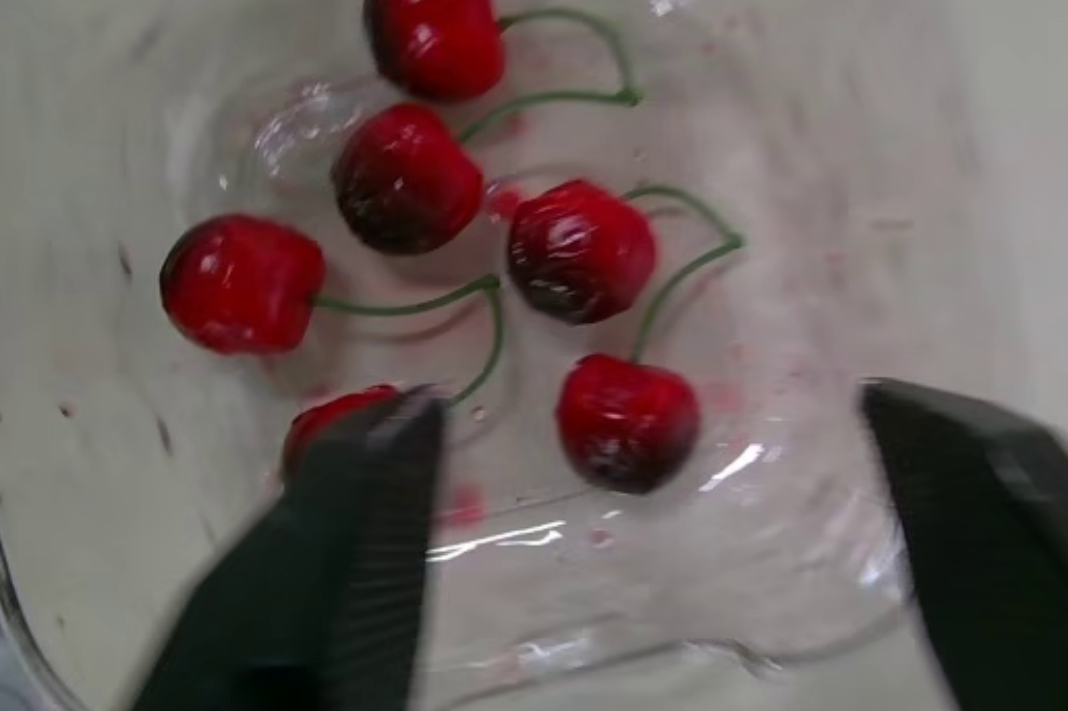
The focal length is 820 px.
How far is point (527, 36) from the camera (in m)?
0.191
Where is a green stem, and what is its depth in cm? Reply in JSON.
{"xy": [733, 241], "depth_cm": 19.5}
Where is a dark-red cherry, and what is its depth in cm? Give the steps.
Position in the image: (243, 276)
Opposite edges: (216, 351), (261, 218)
Apparent span = sqrt((261 - 216)**2 + (351 - 218)**2) = 140 px
Real span ~ 3.0 cm
Depth = focal length * real span / apparent span = 820 * 3.0 / 140 = 17.6 cm
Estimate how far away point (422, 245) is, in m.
0.177
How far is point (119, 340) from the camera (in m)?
0.184
